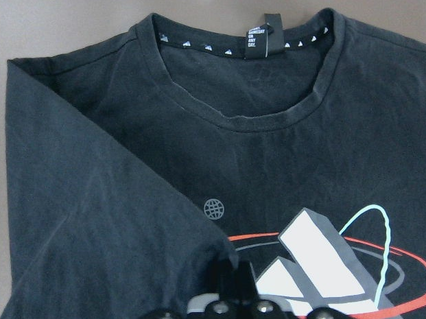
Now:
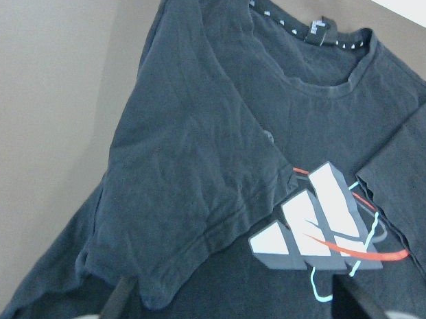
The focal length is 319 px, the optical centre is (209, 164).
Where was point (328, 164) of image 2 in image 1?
[304, 212]
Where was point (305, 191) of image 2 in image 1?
[278, 261]
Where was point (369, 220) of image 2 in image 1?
[376, 265]
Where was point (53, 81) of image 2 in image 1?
out of view
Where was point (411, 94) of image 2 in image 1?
[409, 72]
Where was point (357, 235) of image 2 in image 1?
[362, 292]
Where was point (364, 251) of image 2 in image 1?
[375, 310]
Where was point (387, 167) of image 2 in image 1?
[391, 185]
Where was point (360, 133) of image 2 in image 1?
[344, 152]
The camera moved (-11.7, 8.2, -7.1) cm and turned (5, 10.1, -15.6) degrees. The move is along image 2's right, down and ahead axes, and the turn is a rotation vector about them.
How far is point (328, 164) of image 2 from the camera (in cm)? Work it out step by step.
Match in image 1: (304, 212)
Lens distortion: small
With the camera's turn undone = (304, 212) rotated by (-5, -10.1, 15.6) degrees = (227, 255)
Disparity in x = 227 - 328 = -101 px
Pixels from centre = 227 - 209 = 18 px
Depth = (focal length * move right - pixels from centre * move ahead) / disparity = (319 * (-11.7) - 18 * (-7.1)) / (-101) = (-3732.3 - (-127.8)) / (-101) = -3604.5 / (-101) = 35.7 cm
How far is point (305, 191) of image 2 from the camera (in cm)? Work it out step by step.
Match in image 1: (278, 261)
Lens distortion: small
With the camera's turn undone = (278, 261) rotated by (-5, -10.1, 15.6) degrees = (190, 298)
Disparity in x = 190 - 305 = -115 px
Pixels from centre = 190 - 209 = -19 px
Depth = (focal length * move right - pixels from centre * move ahead) / disparity = (319 * (-11.7) - (-19) * (-7.1)) / (-115) = (-3732.3 - 134.9) / (-115) = -3867.2 / (-115) = 33.6 cm
